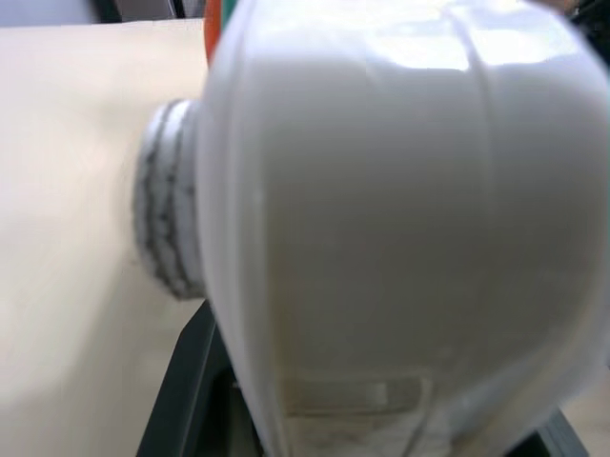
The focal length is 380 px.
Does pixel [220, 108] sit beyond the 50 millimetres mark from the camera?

yes

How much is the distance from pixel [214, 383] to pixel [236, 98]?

about 49 millimetres

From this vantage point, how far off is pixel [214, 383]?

about 62 millimetres

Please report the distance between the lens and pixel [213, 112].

about 68 millimetres

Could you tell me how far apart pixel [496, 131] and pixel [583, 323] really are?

about 36 millimetres

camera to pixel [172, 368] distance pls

about 67 millimetres

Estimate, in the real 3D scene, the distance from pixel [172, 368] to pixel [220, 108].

about 48 millimetres

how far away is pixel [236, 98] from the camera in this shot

about 67 millimetres

